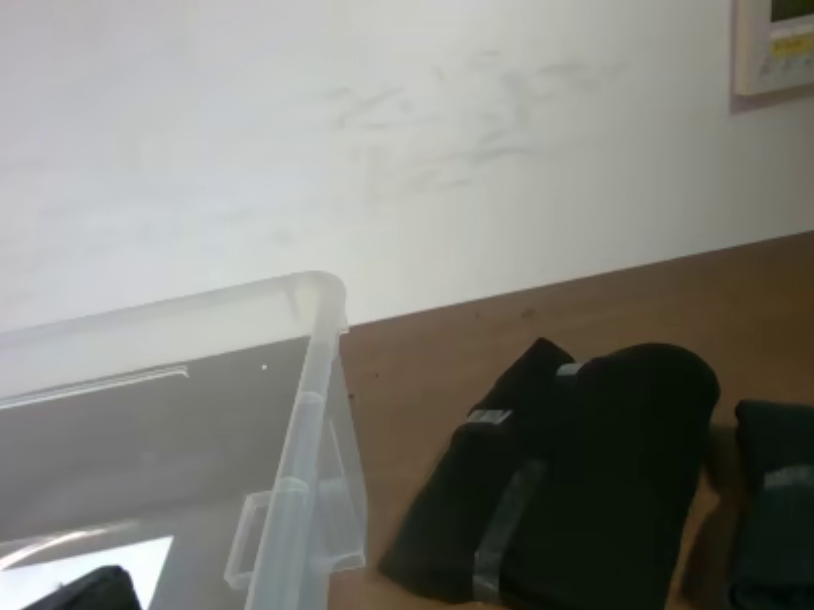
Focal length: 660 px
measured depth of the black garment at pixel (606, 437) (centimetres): 33.5
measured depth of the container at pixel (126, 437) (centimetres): 38.5
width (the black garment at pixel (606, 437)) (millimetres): 124
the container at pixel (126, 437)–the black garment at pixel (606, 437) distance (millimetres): 276
